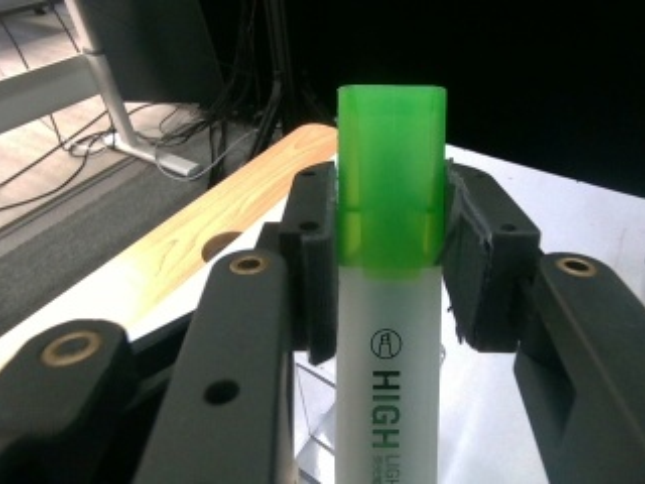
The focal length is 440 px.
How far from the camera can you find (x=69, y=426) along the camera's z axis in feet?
0.171

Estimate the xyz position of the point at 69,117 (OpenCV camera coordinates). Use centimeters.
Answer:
(-117.7, -58.1, 214.1)

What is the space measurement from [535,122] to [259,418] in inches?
42.57

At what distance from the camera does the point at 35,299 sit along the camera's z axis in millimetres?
1269

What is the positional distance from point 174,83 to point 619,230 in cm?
183.9

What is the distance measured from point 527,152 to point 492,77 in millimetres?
194

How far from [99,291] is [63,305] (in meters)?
0.029

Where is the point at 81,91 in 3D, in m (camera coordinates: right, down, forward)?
(-0.862, -0.541, 1.643)

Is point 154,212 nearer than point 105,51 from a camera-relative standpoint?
Yes

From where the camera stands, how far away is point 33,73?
149.4 cm

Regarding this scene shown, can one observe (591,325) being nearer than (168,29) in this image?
Yes

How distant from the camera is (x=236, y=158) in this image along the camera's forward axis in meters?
1.777

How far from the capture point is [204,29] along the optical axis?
1.629 m

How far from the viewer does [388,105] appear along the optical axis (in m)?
0.099

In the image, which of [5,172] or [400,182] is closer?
[400,182]

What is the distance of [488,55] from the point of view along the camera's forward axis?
0.967m

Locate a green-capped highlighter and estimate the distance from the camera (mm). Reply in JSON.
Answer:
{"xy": [392, 303], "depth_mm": 105}

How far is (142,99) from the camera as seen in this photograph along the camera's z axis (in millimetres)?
1987
